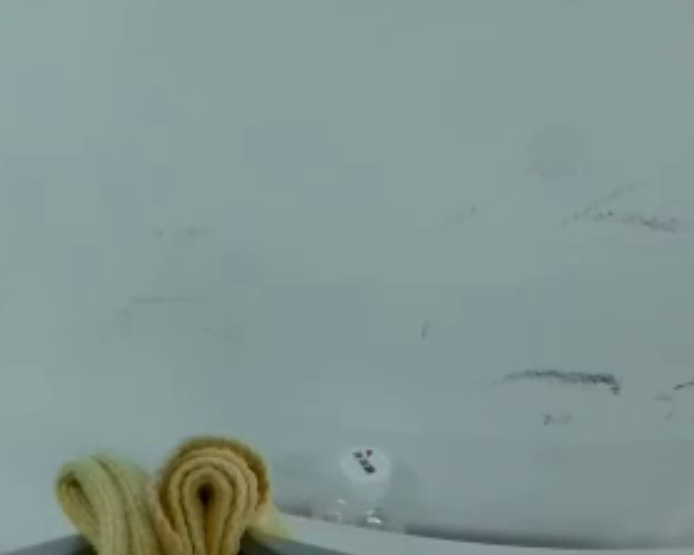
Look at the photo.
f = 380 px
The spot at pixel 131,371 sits 26.7 cm from the camera.
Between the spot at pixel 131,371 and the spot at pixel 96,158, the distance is 17.2 cm.
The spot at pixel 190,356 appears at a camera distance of 25.9 cm.
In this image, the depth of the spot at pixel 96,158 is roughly 21.9 cm.
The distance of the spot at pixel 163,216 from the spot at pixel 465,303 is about 19.4 cm.
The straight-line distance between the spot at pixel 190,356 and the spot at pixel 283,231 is 11.8 cm.
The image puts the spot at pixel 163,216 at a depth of 22.9 cm.
